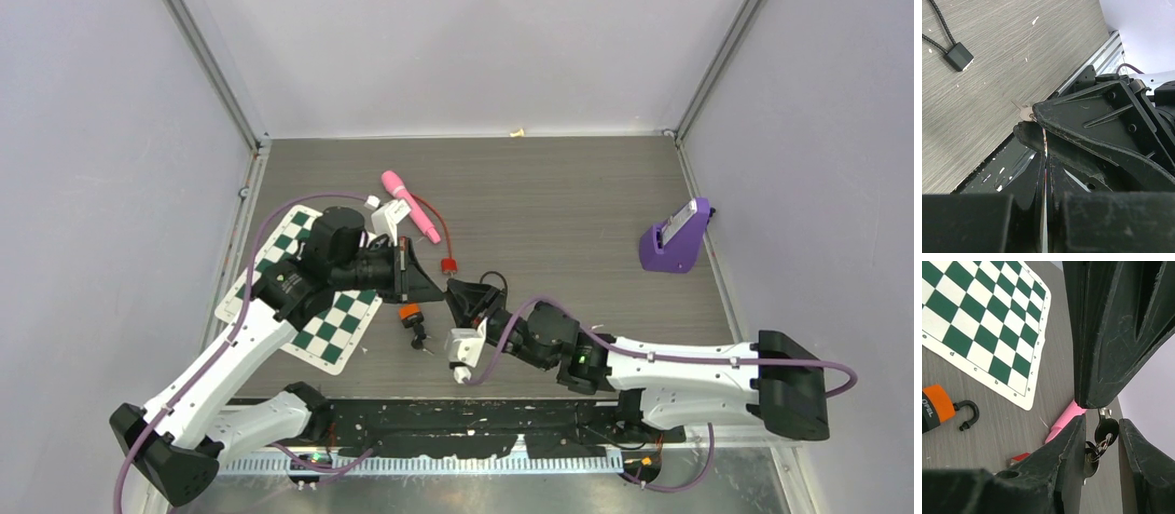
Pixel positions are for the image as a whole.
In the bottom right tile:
In this picture, how far from the camera is point 1128,387?

Along the camera's viewing axis, point 1128,387 is 0.770 m out.

Now determine: the key at 1106,429 or point 928,444, which is farther from the camera?

In terms of distance to the camera, between the key at 1106,429 and point 928,444 the larger belongs to point 928,444.

Give me the depth of point 1038,386.

Point 1038,386 appears at a camera distance of 0.517 m.

Can you tell if point 926,339 is more than 0.2 m away from the camera?

yes

How far back from the lens is point 1147,356?

The range from the camera to point 1147,356 is 0.122 m.

For this image, determine the depth of point 961,308.

Along the camera's viewing axis, point 961,308 is 0.446 m out.

